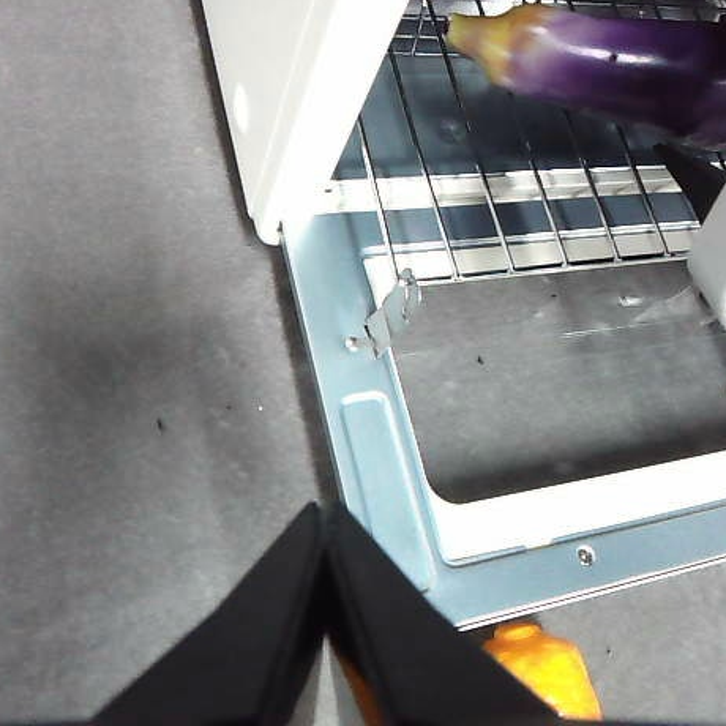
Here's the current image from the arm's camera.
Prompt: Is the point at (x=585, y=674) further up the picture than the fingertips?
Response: No.

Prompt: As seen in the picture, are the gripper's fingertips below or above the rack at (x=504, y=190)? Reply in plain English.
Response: The gripper's fingertips appear below the rack at (x=504, y=190) in the picture.

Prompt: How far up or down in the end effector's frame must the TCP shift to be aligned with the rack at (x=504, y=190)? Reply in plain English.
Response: The gripper's vertical error to the rack at (x=504, y=190), expressed in its own frame, is 2.5 centimetres up.

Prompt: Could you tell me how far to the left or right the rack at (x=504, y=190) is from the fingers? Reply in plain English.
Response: For the rack at (x=504, y=190): 7.9 centimetres right.

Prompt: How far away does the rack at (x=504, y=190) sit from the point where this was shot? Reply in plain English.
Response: Maybe 32.2 centimetres.

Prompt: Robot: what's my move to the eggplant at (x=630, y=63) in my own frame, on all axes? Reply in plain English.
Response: Head 10.6 centimetres right, 7.6 centimetres up and 16.7 centimetres forward.

